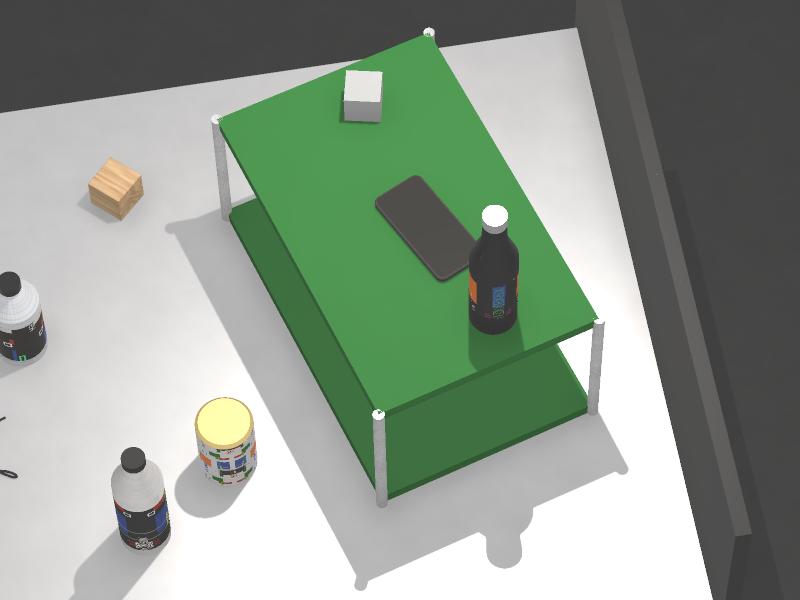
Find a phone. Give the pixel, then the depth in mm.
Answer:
(427, 227), 4332 mm

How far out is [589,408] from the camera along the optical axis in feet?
14.64

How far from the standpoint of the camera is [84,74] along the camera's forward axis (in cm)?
570.2

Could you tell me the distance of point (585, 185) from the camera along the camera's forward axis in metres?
4.65

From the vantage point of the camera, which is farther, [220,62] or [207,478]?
[220,62]

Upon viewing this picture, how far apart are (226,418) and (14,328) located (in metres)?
0.31

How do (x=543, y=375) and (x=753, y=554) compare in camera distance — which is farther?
(x=753, y=554)

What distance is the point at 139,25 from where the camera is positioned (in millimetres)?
5750

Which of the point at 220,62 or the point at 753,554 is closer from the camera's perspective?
the point at 753,554

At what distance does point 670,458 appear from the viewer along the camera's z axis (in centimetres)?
444.3

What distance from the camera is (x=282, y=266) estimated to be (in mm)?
4573

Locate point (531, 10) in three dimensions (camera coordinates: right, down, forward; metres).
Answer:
(0.218, -0.479, 5.755)

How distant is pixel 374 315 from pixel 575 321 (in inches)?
9.73

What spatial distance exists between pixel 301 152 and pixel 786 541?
1245mm

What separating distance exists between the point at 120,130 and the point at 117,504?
63.8cm

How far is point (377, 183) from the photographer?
437.5 centimetres

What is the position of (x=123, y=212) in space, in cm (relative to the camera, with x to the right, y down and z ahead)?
(-36.8, -11.6, 462.2)

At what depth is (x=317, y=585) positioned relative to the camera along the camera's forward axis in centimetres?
435.9
